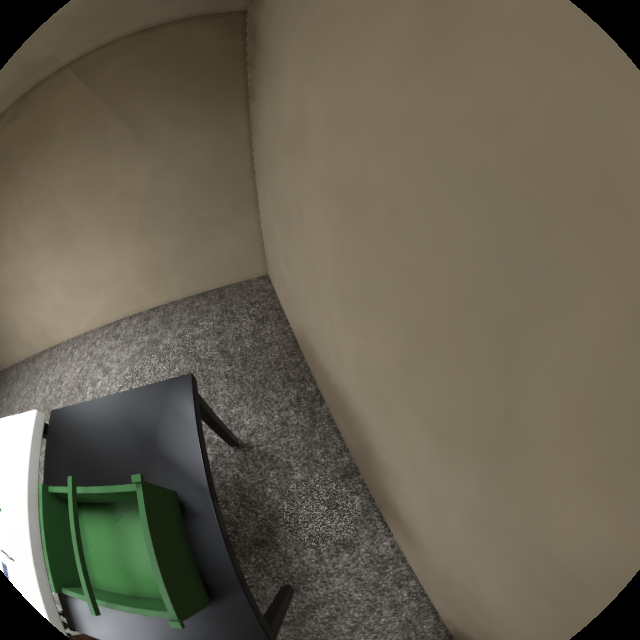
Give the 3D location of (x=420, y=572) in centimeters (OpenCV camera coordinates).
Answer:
(45.3, 113.9, 60.7)

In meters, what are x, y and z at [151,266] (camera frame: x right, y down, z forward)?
(-1.488, -0.473, 1.770)

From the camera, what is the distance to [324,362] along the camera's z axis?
3.830ft

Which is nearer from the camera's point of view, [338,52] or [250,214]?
[338,52]

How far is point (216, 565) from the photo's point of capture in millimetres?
361

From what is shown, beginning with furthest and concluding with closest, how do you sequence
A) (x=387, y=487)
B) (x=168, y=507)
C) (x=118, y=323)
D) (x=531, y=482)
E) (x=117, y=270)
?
1. (x=118, y=323)
2. (x=117, y=270)
3. (x=387, y=487)
4. (x=168, y=507)
5. (x=531, y=482)

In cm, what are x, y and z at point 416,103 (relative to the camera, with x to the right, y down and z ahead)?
(13.9, -31.3, 23.5)

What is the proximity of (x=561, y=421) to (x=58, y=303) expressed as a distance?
3.17 meters

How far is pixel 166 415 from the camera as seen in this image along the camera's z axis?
0.67 meters

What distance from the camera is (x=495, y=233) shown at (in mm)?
222

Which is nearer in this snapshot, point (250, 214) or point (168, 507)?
point (168, 507)

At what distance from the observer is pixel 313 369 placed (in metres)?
1.48

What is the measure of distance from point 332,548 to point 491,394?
1.15m

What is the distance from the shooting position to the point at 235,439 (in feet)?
3.83

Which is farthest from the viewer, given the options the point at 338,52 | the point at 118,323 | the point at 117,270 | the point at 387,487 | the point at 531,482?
the point at 118,323

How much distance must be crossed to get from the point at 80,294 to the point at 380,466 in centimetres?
275.0

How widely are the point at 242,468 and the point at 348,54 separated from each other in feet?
5.42

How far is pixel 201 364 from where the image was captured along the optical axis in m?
1.59

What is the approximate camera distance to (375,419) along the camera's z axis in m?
0.73

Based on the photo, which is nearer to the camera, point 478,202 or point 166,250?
point 478,202

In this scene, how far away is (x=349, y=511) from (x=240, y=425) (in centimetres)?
77.9

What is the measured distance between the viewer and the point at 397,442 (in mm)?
617

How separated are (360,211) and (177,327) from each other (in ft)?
6.25
